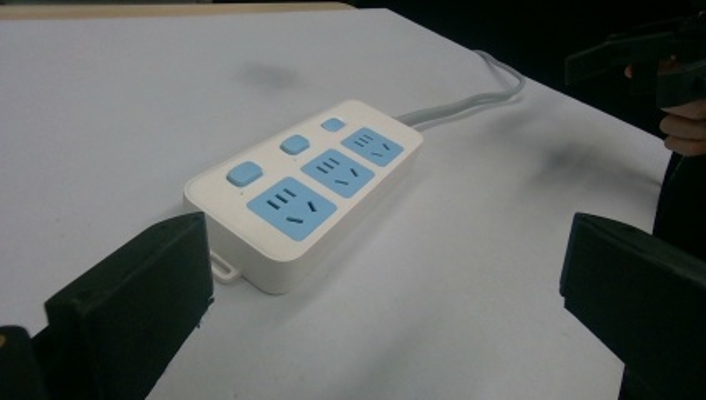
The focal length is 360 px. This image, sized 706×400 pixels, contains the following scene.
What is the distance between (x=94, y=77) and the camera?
0.912 feet

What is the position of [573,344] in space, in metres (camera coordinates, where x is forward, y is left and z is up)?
(0.198, -0.122, -0.079)

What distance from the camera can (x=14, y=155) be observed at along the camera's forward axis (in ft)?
0.668

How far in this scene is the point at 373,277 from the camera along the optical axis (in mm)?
200

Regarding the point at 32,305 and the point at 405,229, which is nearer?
the point at 32,305

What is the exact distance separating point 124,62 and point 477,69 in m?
0.430

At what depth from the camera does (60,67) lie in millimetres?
277

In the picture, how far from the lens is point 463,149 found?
1.094ft

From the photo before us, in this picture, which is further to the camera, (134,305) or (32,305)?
(32,305)

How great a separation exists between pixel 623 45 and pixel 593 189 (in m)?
0.124

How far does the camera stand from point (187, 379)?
141 millimetres

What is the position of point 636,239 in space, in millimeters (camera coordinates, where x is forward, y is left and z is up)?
(71, -56, -8)

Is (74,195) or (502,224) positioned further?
(502,224)

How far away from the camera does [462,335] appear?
0.185 meters

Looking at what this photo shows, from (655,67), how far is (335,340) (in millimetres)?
346

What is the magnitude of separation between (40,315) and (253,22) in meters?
0.398

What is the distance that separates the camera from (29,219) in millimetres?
177

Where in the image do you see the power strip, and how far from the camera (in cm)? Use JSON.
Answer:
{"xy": [308, 189], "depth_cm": 19.6}
